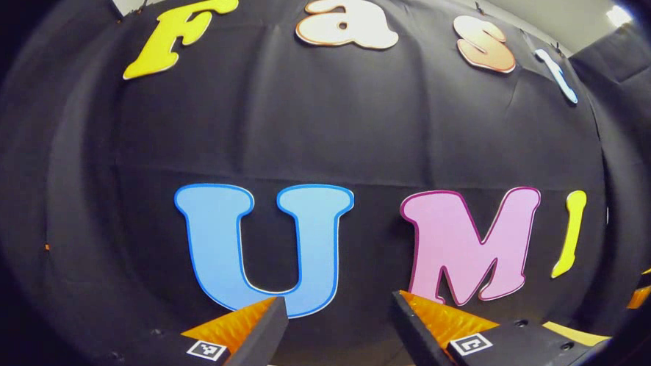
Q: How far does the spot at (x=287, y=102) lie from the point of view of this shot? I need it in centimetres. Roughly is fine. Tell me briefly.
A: I'd say 41 cm.
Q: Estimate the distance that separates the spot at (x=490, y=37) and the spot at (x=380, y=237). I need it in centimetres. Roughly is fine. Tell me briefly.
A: My estimate is 70 cm.
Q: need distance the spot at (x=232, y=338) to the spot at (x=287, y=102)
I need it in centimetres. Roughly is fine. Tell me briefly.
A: My estimate is 42 cm.
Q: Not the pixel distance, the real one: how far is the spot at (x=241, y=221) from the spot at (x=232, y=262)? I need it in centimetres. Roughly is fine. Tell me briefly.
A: About 9 cm.
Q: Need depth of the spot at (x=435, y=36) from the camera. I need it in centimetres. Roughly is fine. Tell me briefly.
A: Somewhere near 42 cm.
